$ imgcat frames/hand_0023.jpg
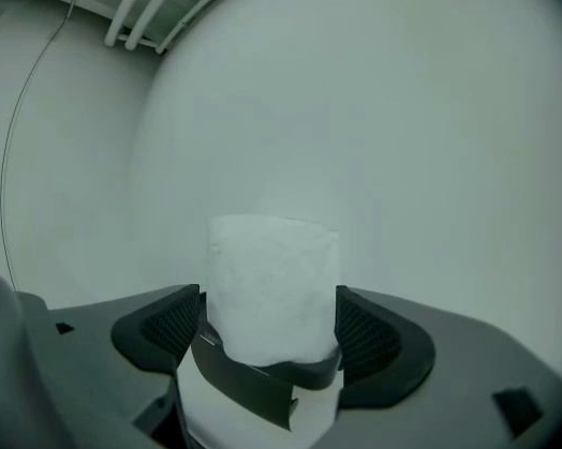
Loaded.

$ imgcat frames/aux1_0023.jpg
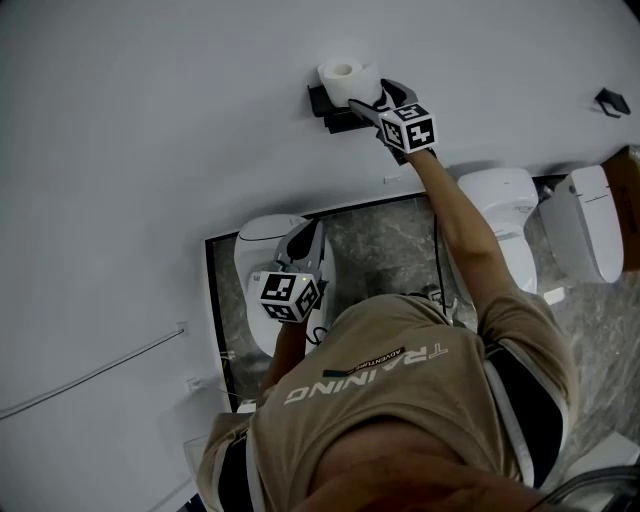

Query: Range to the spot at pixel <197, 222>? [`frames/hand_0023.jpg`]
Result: 11 in
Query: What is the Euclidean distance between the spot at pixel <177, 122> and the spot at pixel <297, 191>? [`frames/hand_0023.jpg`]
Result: 18 in
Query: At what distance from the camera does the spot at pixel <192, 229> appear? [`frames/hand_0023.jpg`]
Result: 11 in
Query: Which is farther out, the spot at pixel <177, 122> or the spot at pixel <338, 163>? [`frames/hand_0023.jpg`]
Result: the spot at pixel <177, 122>
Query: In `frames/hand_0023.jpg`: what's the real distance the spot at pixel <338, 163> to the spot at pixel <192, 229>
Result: 11 in
